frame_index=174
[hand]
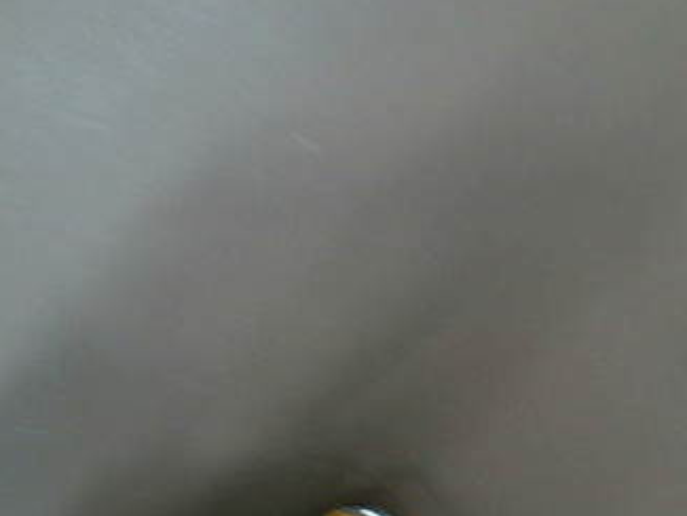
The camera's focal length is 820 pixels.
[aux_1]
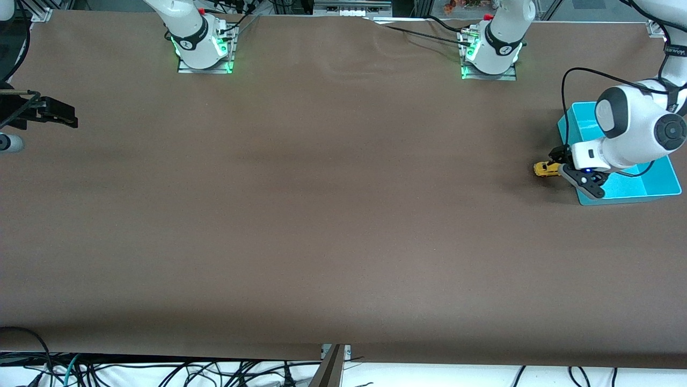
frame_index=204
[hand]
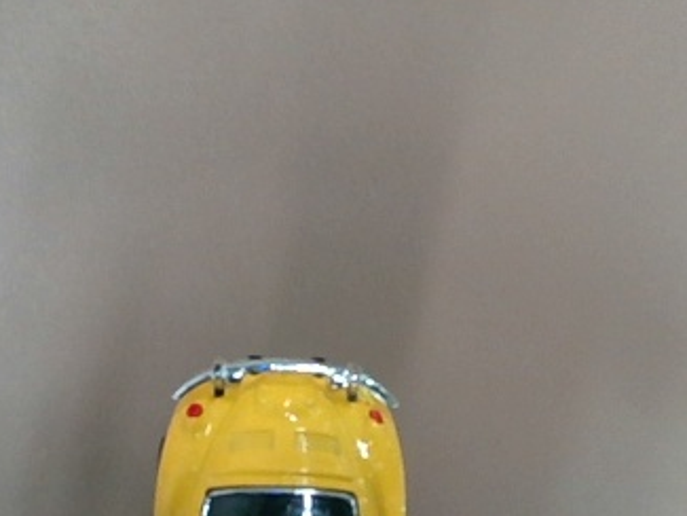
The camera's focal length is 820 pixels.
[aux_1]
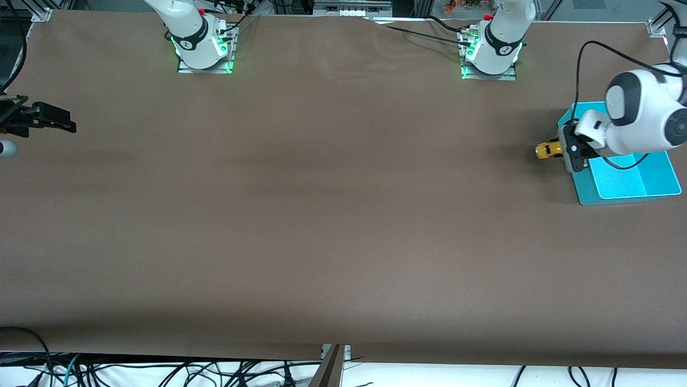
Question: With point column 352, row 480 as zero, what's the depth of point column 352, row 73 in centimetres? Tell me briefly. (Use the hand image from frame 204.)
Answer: The gap is 14.2 cm.

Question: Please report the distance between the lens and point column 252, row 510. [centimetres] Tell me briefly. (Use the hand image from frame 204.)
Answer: Roughly 13.5 cm.

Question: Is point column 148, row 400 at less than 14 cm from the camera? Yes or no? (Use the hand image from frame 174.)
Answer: no

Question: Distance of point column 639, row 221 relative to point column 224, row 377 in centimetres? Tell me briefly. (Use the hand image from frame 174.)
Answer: Somewhere around 12.2 cm.

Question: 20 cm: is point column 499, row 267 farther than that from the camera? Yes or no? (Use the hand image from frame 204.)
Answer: yes

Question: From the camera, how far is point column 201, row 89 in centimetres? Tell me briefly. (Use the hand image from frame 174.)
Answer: Looks like 21.2 cm.

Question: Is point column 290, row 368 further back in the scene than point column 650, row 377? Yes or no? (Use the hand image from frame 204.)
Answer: no

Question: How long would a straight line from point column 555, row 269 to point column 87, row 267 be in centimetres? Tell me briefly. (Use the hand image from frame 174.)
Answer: Close to 12.6 cm.

